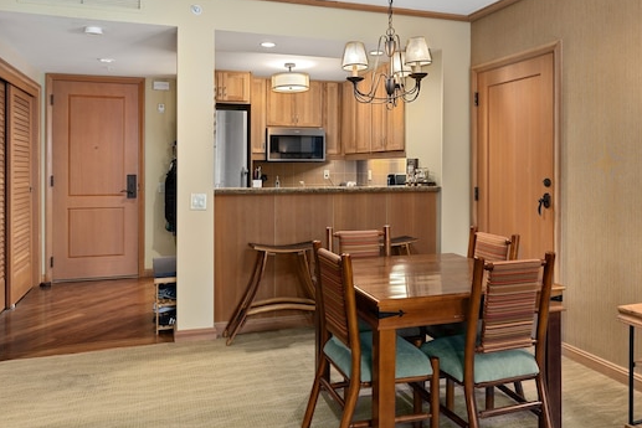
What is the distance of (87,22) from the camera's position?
3.83 metres

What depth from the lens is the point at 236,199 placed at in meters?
4.12

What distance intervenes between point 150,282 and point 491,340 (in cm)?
481

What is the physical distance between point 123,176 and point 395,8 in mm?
3739

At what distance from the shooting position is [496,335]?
85.5 inches

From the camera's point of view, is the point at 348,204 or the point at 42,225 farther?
the point at 42,225

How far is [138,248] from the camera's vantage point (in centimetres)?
652

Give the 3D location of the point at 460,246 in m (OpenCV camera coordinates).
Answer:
(1.19, 0.28, 4.67)

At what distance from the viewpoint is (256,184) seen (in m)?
6.38

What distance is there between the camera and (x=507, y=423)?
8.61 ft

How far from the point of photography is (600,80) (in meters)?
3.35

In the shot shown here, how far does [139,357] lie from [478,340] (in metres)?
2.27

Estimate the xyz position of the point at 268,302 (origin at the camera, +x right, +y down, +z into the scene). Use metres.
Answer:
(-0.39, 0.66, 4.11)

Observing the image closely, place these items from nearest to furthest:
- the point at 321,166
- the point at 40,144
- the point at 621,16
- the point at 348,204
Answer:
1. the point at 621,16
2. the point at 348,204
3. the point at 40,144
4. the point at 321,166

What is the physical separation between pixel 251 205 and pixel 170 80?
3.02m

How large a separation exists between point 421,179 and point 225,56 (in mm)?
2317

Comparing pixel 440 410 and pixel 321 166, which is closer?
pixel 440 410

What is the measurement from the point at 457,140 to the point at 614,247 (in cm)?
171

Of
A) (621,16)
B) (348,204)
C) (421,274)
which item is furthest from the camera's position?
(348,204)

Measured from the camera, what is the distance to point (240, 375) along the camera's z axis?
3.31 metres

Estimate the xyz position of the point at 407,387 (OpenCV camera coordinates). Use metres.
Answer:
(0.49, 0.99, 3.10)

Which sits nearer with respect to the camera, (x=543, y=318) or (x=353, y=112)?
(x=543, y=318)

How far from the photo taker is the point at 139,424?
2.65m
